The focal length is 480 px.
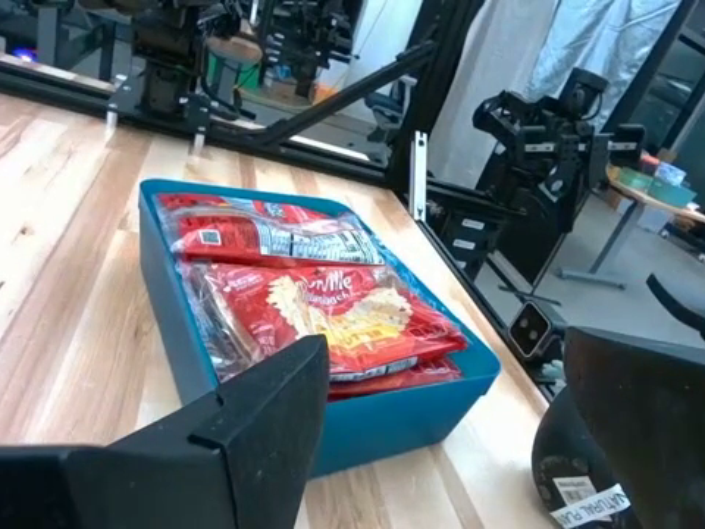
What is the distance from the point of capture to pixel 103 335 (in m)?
0.306

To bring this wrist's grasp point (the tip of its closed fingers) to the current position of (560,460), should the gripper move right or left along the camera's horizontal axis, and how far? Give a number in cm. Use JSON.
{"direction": "right", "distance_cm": 10.3}

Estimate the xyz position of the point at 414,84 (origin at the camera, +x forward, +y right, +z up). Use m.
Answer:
(0.742, 0.099, 0.283)

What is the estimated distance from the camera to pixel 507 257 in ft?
9.834

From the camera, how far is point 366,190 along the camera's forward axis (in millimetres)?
740

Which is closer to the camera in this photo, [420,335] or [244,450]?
[244,450]

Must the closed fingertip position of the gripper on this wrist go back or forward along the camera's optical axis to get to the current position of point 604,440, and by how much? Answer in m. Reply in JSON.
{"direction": "back", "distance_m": 0.023}

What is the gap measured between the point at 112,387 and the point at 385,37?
3.707 m

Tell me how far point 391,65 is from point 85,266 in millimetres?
519

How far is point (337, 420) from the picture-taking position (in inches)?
9.73

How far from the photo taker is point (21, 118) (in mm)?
566

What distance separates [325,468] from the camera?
269 mm

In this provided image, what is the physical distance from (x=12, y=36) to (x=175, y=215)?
7.167ft

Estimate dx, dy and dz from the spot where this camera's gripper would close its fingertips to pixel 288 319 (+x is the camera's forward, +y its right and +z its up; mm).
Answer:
(163, -56, -11)

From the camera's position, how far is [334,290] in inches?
12.57

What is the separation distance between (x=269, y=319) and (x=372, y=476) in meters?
0.112

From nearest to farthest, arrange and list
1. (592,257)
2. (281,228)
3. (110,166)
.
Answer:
(281,228) < (110,166) < (592,257)

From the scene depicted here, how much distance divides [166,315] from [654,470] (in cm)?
28.0

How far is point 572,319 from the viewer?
99.26 inches

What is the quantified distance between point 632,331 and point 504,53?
176.2 cm

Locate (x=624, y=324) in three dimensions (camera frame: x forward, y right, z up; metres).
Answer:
(2.677, 1.627, -0.356)

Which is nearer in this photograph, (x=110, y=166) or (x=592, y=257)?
(x=110, y=166)

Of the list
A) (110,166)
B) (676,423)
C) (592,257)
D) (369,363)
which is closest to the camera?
(676,423)

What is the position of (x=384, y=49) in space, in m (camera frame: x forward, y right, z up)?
(3.552, 0.243, 1.608)

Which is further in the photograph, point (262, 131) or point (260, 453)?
point (262, 131)

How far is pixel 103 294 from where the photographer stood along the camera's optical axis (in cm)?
33.8

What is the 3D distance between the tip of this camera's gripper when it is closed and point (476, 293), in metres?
0.449
